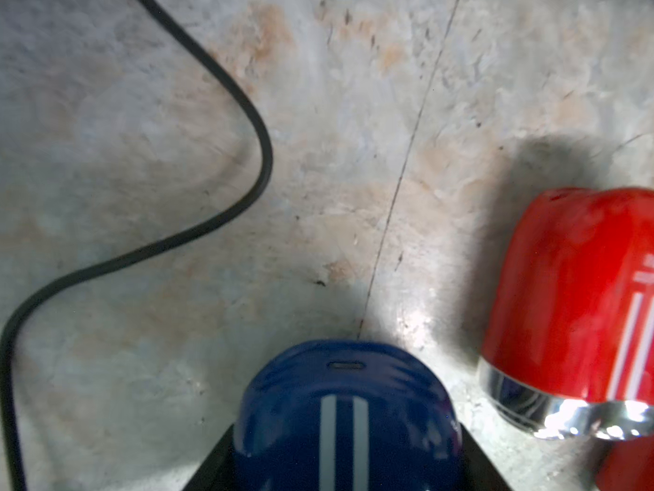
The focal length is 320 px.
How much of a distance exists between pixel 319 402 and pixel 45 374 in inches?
3.21

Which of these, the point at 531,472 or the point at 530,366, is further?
the point at 531,472

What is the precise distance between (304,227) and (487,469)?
0.237 feet

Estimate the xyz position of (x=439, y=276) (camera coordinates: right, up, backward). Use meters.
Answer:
(0.037, -0.010, -0.102)

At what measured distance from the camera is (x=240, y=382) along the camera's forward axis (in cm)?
10.1

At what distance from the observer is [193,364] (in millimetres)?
98

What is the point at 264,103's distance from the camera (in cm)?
8.7

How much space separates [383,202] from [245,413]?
64mm

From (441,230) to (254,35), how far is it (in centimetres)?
7.4

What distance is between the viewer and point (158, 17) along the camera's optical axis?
0.08 metres

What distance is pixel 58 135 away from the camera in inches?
3.27

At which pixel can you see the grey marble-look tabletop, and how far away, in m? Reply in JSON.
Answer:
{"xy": [135, 173], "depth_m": 0.086}

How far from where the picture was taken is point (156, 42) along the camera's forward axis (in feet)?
0.27

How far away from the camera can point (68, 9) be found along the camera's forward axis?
0.258ft

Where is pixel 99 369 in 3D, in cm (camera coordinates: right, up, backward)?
(-6.5, -3.3, -9.4)

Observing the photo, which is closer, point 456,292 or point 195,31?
point 195,31

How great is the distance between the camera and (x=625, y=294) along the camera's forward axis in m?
0.08

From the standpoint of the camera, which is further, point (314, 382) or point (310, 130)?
point (310, 130)
